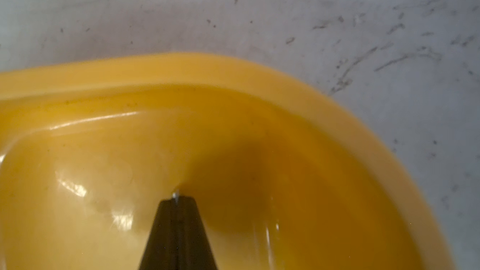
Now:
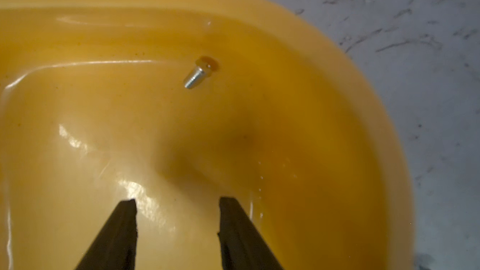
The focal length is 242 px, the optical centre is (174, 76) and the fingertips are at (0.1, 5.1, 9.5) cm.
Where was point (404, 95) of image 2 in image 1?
[412, 111]
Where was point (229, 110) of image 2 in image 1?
[231, 150]
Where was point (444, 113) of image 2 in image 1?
[457, 125]
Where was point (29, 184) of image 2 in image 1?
[28, 259]
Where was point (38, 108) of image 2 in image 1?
[31, 175]
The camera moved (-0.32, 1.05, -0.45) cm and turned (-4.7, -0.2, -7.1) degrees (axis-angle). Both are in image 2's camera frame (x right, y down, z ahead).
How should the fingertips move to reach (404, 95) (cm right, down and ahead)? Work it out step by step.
Same point in image 1: (412, 111)
Lens distortion: small
With the camera's turn undone = (412, 111) rotated by (4.7, 0.2, 7.1) degrees = (406, 120)
Parallax in y = 120 - 95 = 25 px
Pixels from centre = 120 - 76 = 44 px
Depth = (focal length · move down - pixels from centre · move ahead) / parallax = (242 · 1.05 - 44 · (-0.45)) / 25 = (254.1 - (-19.8)) / 25 = 273.9 / 25 = 11.0 cm
Right of the camera = (x - centre x) · depth / focal length = (404 - 174) · 11.0 / 242 = 10.5 cm
Down from the camera = (y - centre y) · depth / focal length = (95 - 76) · 11.0 / 242 = 0.9 cm
From the fingertips = (right, down, depth) - fingertips = (10.5, 0.9, 11.0) - (0.1, 5.1, 9.5) = (10.4, -4.2, 1.5) cm
If I closed now, would that point be between the fingertips? no
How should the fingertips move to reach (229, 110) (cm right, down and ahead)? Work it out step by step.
Same point in image 1: (231, 150)
Lens distortion: small
With the camera's turn undone = (231, 150) rotated by (4.7, 0.2, 7.1) degrees = (222, 135)
Parallax in y = 135 - 110 = 25 px
Pixels from centre = 135 - 76 = 59 px
Depth = (focal length · move down - pixels from centre · move ahead) / parallax = (242 · 1.05 - 59 · (-0.45)) / 25 = (254.1 - (-26.55)) / 25 = 280.65 / 25 = 11.2 cm
Right of the camera = (x - centre x) · depth / focal length = (229 - 174) · 11.2 / 242 = 2.5 cm
Down from the camera = (y - centre y) · depth / focal length = (110 - 76) · 11.2 / 242 = 1.6 cm
From the fingertips = (right, down, depth) - fingertips = (2.5, 1.6, 11.2) - (0.1, 5.1, 9.5) = (2.4, -3.5, 1.7) cm
If I closed now, would that point be between the fingertips? no
